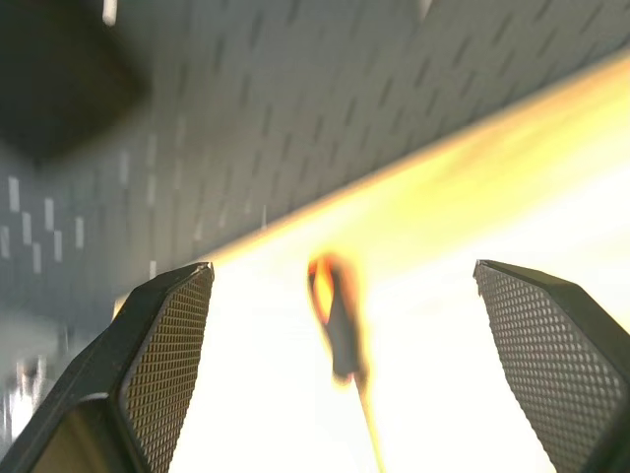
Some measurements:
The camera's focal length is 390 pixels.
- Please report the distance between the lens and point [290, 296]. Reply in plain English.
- Roughly 28.9 centimeters.
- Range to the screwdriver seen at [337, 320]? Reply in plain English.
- It's 24.7 centimeters away.
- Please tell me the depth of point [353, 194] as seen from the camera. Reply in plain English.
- It's 30.9 centimeters away.
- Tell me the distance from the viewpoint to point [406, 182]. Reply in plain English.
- Point [406, 182] sits about 28.9 centimeters away.
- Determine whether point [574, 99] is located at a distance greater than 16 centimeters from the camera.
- Yes.
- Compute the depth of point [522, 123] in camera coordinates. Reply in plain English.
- Somewhere near 26.1 centimeters.
